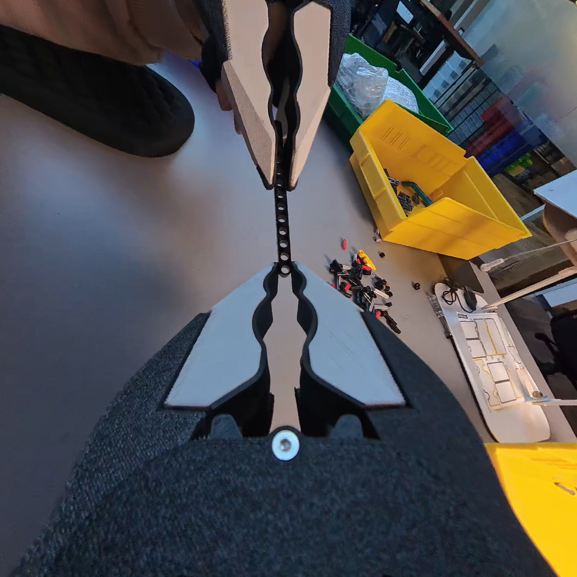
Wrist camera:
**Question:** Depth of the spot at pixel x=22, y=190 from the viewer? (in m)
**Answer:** 0.170

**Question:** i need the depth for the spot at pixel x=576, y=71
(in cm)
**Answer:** 299.2

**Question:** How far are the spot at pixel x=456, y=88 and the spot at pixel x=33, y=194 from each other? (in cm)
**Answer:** 643.3

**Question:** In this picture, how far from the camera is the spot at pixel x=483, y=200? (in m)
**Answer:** 0.490

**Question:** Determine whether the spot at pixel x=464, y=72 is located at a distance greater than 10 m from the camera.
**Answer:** No.

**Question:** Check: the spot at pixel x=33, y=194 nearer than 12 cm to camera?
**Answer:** No.

